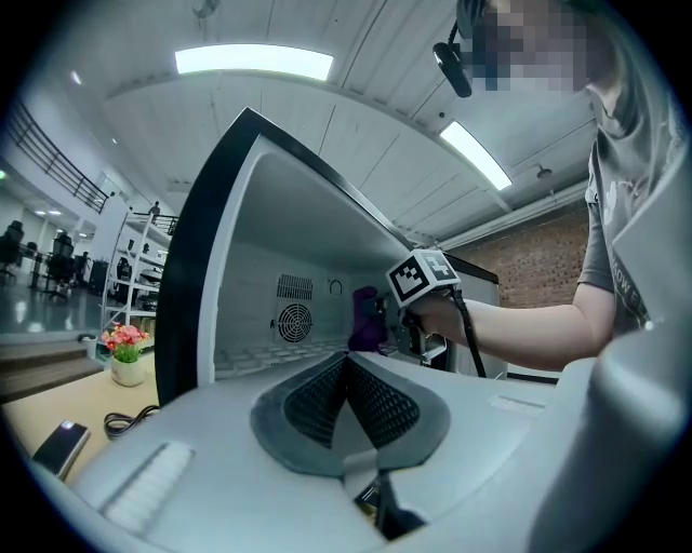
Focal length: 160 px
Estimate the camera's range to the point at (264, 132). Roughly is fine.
9 centimetres

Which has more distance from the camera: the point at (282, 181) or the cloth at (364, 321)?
The cloth at (364, 321)

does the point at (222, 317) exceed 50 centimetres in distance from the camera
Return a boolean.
False

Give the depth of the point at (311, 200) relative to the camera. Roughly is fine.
16 centimetres

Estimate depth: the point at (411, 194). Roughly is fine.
229 centimetres

